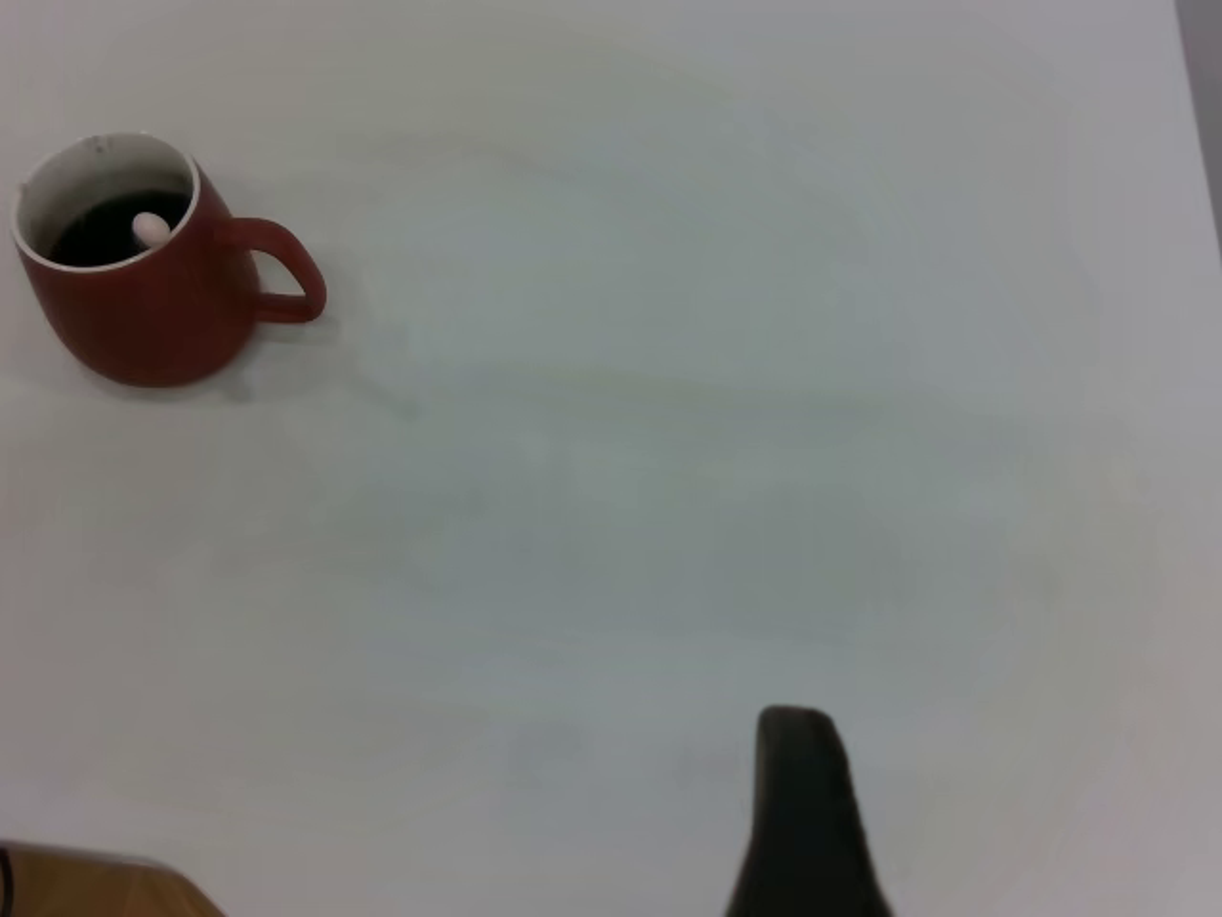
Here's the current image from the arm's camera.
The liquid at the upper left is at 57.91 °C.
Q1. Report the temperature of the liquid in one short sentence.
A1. The liquid is at 57.91 °C.

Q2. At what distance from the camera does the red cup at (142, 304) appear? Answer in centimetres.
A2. 50.4 cm

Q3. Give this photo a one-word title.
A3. Mug

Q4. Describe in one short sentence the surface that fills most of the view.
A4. It is a smooth, plain, pale grey or white surface.

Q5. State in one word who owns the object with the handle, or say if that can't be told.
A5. Unknown

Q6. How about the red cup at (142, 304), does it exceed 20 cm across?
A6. no

